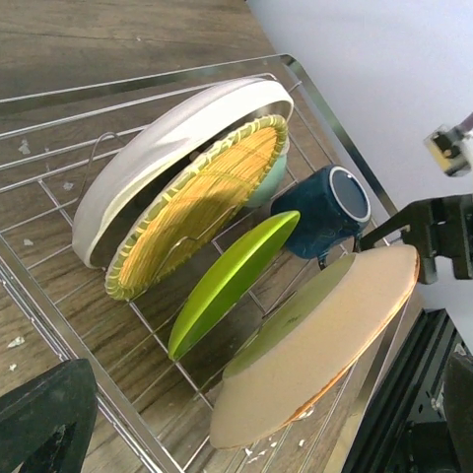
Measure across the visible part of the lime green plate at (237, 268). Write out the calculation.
Physical size ≈ 12.4 cm
Edges: (169, 345), (288, 212)
Apparent size = √((288 − 169)² + (345 − 212)²) = 178 px
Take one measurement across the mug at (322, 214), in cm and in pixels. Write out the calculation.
Physical size ≈ 8.0 cm
Edges: (303, 180), (339, 243)
Apparent size = √((339 − 303)² + (243 − 180)²) = 73 px
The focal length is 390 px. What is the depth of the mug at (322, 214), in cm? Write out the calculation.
Distance = focal length × physical size ÷ apparent size = 390 × 8.0 ÷ 73 = 42.7 cm
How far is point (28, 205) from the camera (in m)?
0.304
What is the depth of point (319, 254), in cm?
46.8
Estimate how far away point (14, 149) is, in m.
0.314
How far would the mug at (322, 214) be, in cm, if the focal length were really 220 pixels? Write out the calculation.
Distance = focal length × physical size ÷ apparent size = 220 × 8.0 ÷ 73 = 24.1 cm
